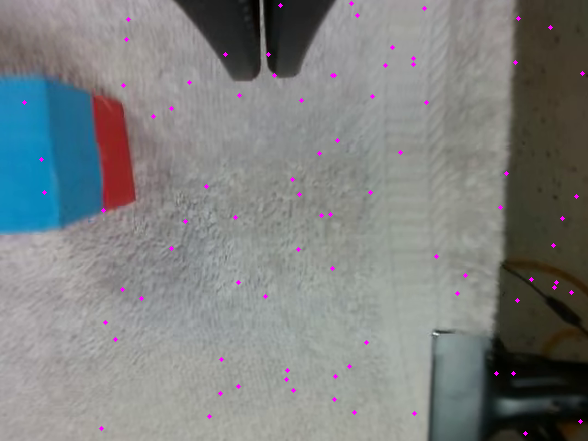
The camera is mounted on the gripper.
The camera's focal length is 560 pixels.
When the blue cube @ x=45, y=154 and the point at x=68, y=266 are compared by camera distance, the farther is the point at x=68, y=266.
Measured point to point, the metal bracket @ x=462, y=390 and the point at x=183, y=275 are 0.13 metres apart.
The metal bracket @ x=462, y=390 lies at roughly 0.24 metres from the camera.
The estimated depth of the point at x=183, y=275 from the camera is 0.23 metres.
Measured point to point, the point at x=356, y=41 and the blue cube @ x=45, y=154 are 0.13 metres apart.
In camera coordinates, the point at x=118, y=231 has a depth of 0.23 metres.
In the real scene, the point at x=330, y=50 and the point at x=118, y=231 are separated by 0.11 metres, point to point.
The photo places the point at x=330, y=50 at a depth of 0.22 metres.
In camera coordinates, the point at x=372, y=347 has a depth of 0.24 metres.
